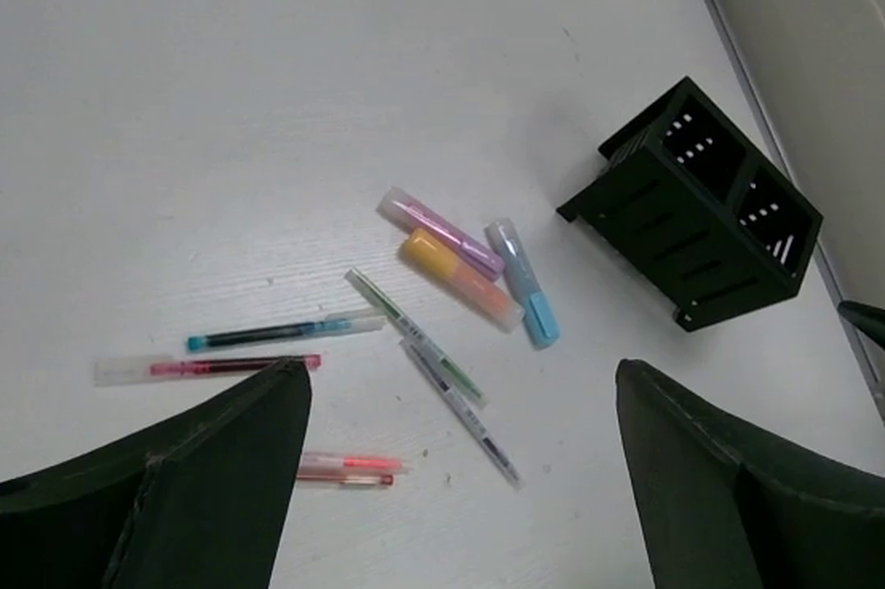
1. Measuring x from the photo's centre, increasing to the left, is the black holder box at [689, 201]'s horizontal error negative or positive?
Negative.
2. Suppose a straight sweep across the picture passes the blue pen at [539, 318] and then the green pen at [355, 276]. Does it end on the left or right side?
Left.
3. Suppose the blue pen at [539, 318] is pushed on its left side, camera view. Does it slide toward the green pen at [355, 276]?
No.
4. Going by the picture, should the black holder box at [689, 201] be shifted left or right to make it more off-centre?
Right.
